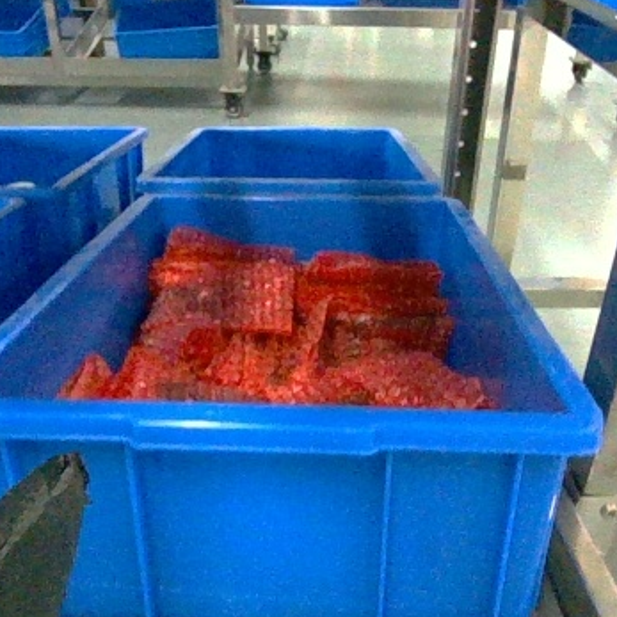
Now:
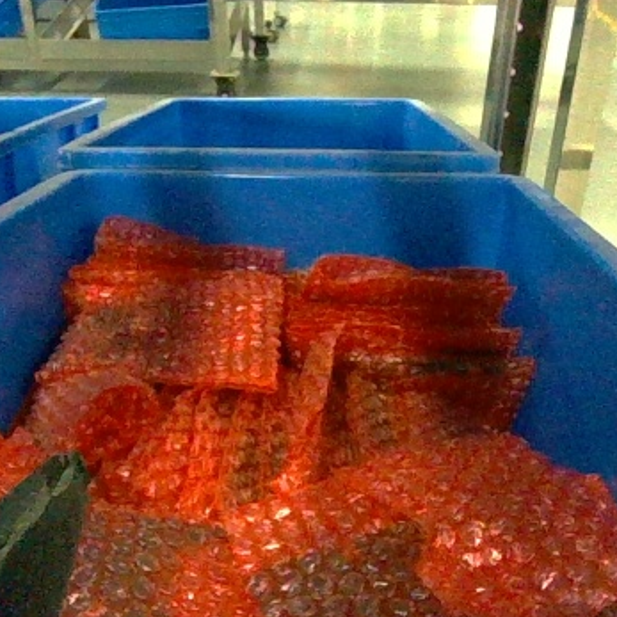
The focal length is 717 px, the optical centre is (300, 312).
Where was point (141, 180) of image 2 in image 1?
[195, 201]
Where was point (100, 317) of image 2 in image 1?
[176, 292]
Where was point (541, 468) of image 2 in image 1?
[437, 366]
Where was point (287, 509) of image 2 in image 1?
[300, 386]
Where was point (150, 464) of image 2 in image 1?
[222, 369]
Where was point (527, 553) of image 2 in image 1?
[419, 399]
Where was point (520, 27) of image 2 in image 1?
[468, 79]
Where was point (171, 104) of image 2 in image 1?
[201, 133]
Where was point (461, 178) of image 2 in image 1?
[414, 200]
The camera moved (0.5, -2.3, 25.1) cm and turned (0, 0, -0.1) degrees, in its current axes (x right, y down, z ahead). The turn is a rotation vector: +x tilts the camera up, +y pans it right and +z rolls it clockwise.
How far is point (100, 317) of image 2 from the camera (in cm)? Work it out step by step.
Match in image 1: (176, 292)
Lens distortion: small
Without the rotation = (176, 292) rotated by (0, 0, 0.1) degrees = (176, 292)
Parallax in x = 176 - 100 = 76 px
Pixels from centre = 176 - 300 = -124 px
Depth = (focal length * move right - pixels from centre * move ahead) / parallax = (717 * 0.5 - (-124) * 25.1) / 76 = (358.5 - (-3112.4)) / 76 = 3470.9 / 76 = 45.7 cm
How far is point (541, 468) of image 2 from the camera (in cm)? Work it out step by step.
Match in image 1: (437, 366)
Lens distortion: small
Without the rotation = (437, 366) rotated by (0, 0, 0.1) degrees = (437, 366)
Parallax in x = 437 - 541 = -104 px
Pixels from centre = 437 - 300 = 137 px
Depth = (focal length * move right - pixels from centre * move ahead) / parallax = (717 * 0.5 - 137 * 25.1) / (-104) = (358.5 - 3438.7) / (-104) = -3080.2 / (-104) = 29.6 cm
